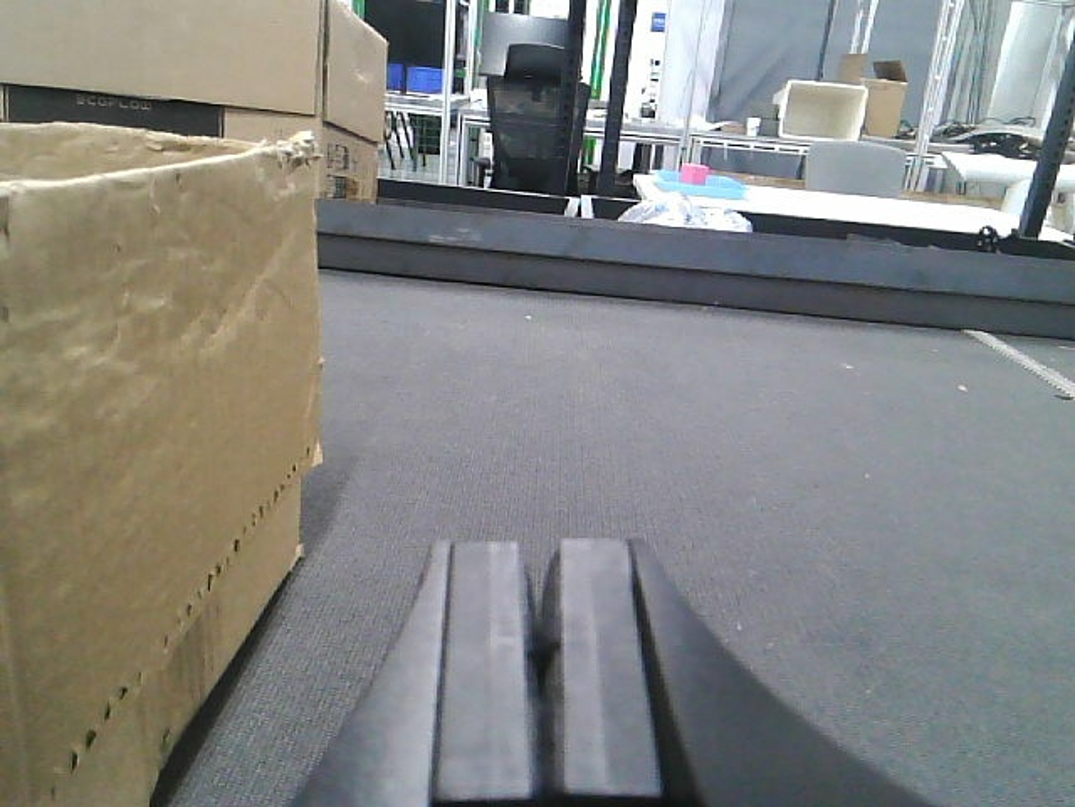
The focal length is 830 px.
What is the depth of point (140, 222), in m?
0.208
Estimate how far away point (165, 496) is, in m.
0.251
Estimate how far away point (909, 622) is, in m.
0.399
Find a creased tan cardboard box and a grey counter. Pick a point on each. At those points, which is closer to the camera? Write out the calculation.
Creased tan cardboard box: at (150, 421), depth ~ 23.3 cm
Grey counter: at (706, 437), depth ~ 59.3 cm
Comparison: 23.3 < 59.3
Closer to the camera: creased tan cardboard box
